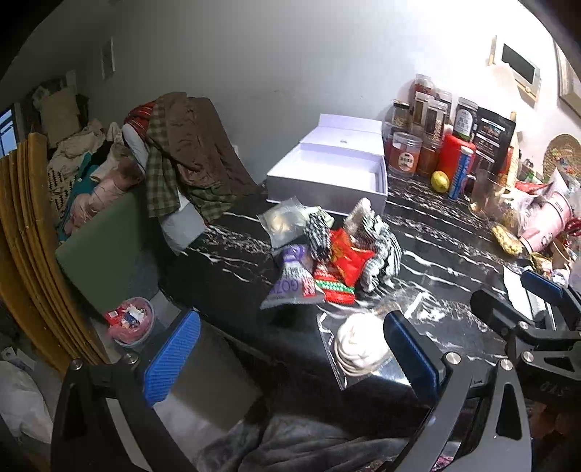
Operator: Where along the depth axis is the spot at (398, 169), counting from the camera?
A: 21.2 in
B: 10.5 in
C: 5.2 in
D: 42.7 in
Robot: A
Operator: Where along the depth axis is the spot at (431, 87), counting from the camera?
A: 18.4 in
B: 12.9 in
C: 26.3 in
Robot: A
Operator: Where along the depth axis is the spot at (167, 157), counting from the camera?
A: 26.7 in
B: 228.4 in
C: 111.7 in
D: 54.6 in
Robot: A
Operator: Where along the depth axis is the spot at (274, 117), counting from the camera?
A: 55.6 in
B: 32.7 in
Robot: B
